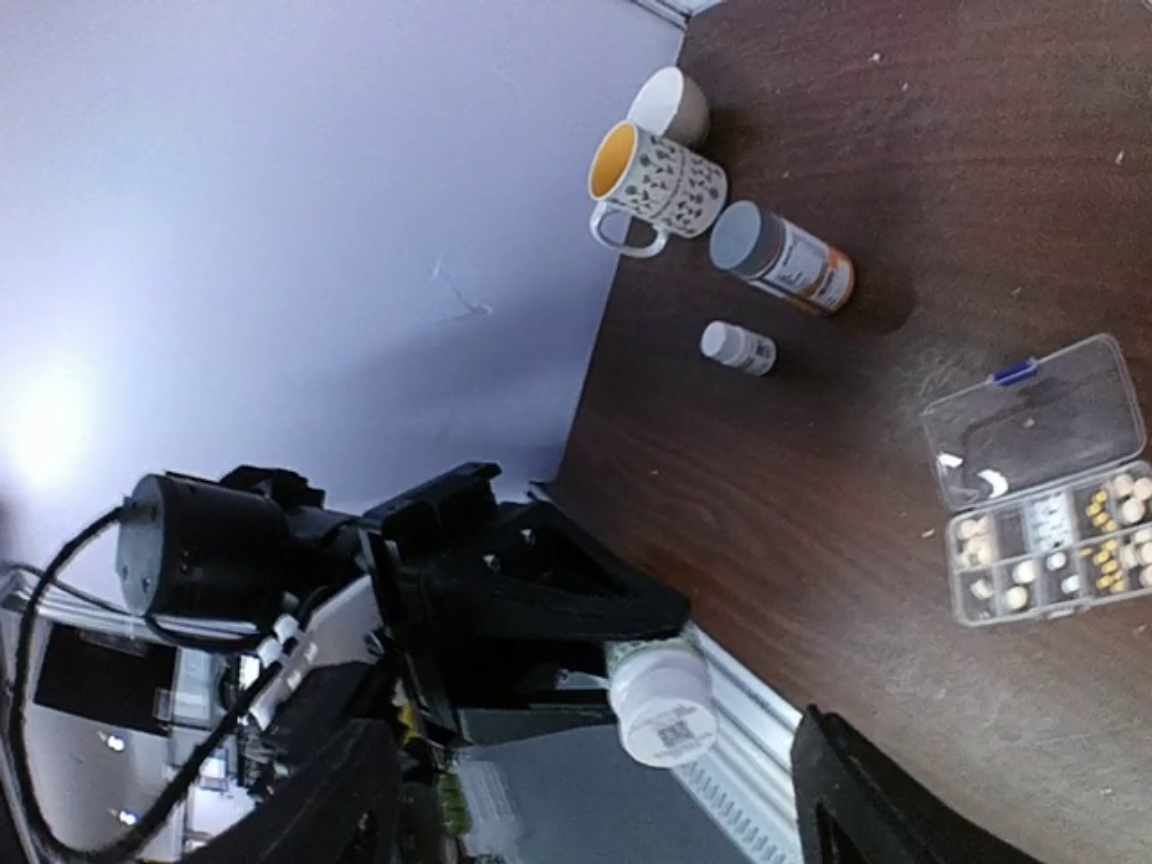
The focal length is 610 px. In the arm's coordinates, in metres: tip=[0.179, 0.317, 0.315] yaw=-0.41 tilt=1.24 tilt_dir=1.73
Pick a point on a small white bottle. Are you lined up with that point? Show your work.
Small white bottle: at (733, 346)
Going straight down, the gripper lands at: (1077, 671)
Gap right in the image ~ -0.172 m
Gap up in the image ~ 0.287 m
Image right, in the arm's axes = (cos(yaw), sin(yaw)) = (cos(-0.41), sin(-0.41)) = (0.917, -0.399)
Image up, in the arm's axes = (-sin(yaw), cos(yaw)) = (0.399, 0.917)
Move = gap right * image right + gap up * image up = -0.172 * (0.917, -0.399) + 0.287 * (0.399, 0.917) = (-0.043, 0.332) m
Target = tip + move = (0.179, 0.317) + (-0.043, 0.332) = (0.136, 0.649) m
Distance to move = sqrt((-0.043)**2 + 0.332**2) = 0.335 m
Lined up (within 0.02 m)? 0.335 >= 0.02, so no
